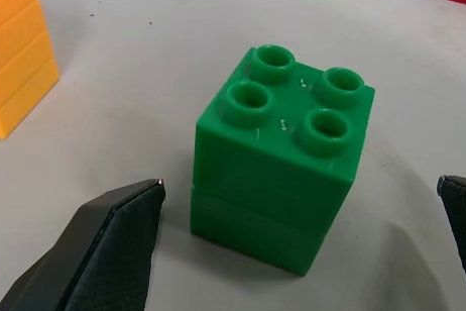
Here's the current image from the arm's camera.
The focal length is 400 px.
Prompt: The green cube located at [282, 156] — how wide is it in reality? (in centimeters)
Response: 3.2

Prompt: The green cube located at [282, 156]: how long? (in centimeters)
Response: 4.8

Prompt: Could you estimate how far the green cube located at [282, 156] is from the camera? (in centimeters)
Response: 7.6

